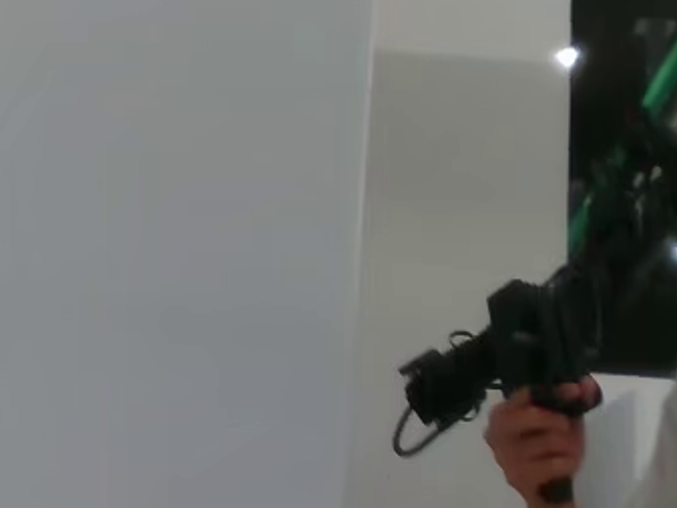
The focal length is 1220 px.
How far is it from pixel [471, 260] over to pixel [446, 133]? Measure in centimetres. 23
How far is it from pixel [501, 211] over to pixel [517, 75]? Measure in centimetres. 26
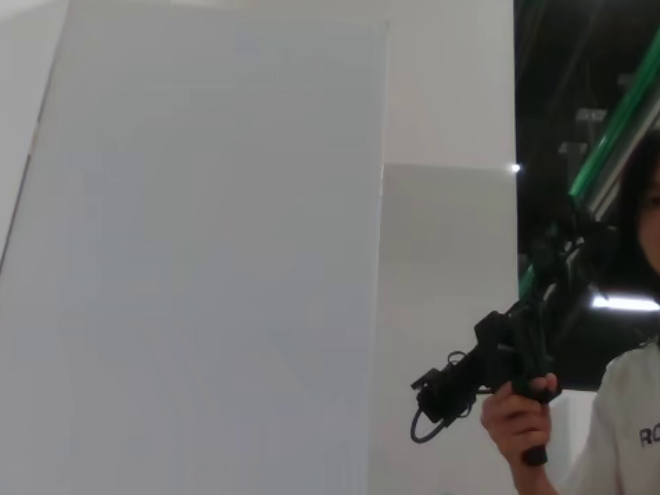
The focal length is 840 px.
How far is it from pixel [440, 246] over to pixel [57, 445]? Measure in centimetres. 138
How far is it from pixel [297, 438] over to pixel [454, 24]? Measure in centimetres. 178
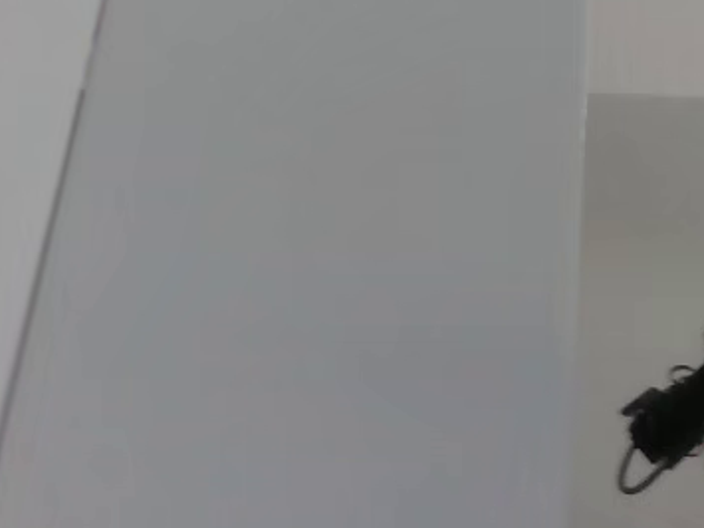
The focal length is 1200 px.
How far is it from pixel [82, 259] over to pixel [229, 378]? Measure in centimetres. 15
How far is it from pixel [163, 435] over to pixel [506, 197]? Measure in centimetres. 31
